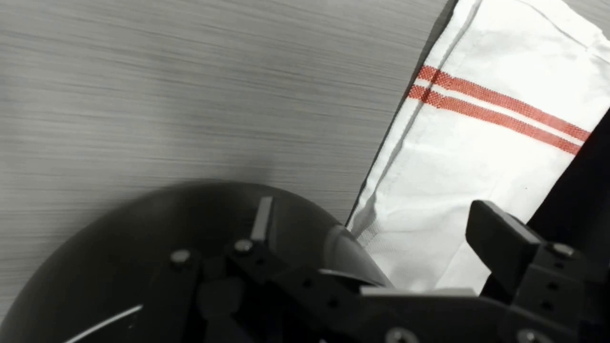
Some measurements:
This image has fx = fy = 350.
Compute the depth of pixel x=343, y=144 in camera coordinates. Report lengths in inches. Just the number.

10.2

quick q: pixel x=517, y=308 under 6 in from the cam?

yes

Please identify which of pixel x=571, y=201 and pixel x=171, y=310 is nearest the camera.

pixel x=171, y=310

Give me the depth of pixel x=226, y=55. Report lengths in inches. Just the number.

7.9

